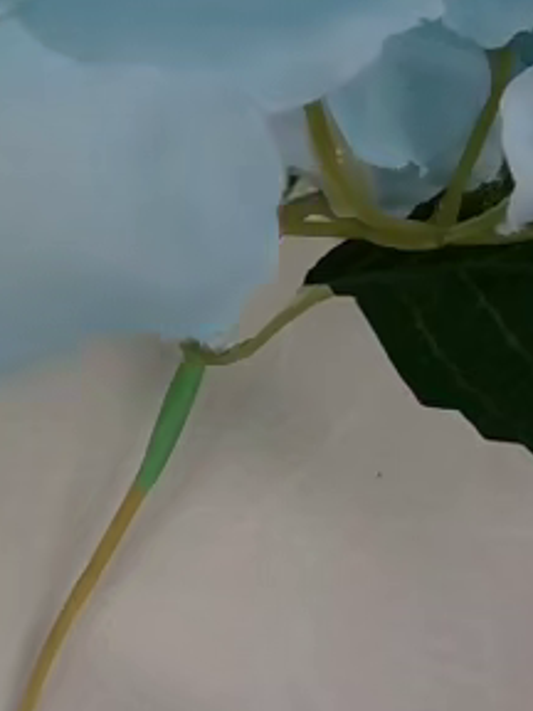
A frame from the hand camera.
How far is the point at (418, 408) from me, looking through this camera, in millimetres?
168 millimetres
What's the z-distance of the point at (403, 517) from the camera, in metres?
0.178 metres
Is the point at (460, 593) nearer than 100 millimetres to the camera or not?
no
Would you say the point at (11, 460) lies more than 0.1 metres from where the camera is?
yes
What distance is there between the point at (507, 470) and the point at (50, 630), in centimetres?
9.4 centimetres
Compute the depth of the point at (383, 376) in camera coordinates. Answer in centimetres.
16.6 centimetres
